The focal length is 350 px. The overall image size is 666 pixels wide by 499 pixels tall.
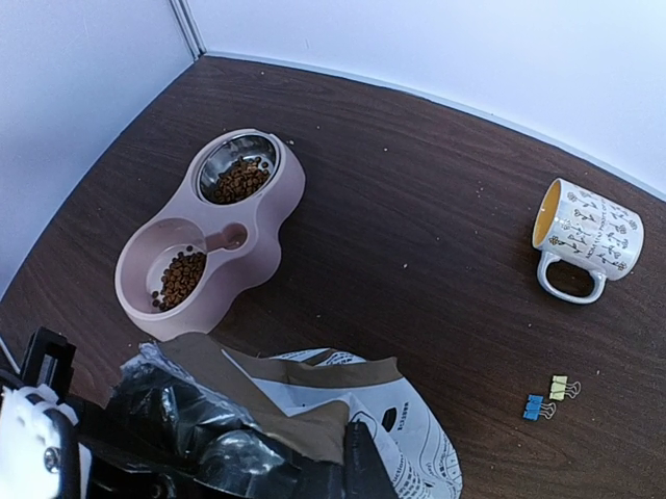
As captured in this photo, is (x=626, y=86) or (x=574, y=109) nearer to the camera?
(x=626, y=86)

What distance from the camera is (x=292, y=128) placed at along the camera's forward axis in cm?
52.0

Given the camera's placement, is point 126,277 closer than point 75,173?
Yes

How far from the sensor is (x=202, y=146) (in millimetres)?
524

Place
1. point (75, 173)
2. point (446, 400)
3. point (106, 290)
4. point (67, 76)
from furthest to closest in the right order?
point (75, 173), point (67, 76), point (106, 290), point (446, 400)

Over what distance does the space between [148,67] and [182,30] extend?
4.76 inches

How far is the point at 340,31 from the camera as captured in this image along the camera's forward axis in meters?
0.520

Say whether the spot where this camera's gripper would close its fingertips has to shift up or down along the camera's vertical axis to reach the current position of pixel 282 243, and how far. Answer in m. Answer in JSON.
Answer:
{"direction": "up", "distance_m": 0.059}

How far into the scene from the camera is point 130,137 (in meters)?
0.566

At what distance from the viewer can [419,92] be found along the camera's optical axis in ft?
1.775

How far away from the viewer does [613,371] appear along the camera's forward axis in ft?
1.003

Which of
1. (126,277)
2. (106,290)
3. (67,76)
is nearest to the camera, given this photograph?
(126,277)

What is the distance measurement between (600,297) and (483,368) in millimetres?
184

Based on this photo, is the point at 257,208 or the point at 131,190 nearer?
the point at 257,208

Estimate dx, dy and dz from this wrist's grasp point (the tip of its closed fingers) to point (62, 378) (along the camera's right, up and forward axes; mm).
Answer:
(-113, 1, 13)

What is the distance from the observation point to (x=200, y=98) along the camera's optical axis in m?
0.592

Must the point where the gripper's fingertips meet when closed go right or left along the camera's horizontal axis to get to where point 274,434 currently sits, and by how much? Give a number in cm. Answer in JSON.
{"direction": "left", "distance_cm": 1.7}

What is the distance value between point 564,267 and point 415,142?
0.265 metres

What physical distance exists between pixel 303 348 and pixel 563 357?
291mm

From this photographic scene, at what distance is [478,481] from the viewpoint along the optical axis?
27.9 cm

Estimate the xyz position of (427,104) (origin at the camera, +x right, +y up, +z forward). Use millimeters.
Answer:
(142, 228, 521)

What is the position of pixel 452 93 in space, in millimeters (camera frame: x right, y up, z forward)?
(187, 253, 521)

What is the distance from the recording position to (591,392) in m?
0.301

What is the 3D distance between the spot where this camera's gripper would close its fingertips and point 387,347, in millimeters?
273

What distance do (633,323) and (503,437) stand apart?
0.741 ft

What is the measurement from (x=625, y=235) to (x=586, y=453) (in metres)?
0.241

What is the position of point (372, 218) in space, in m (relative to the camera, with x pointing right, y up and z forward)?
(0.041, 0.035, 0.430)
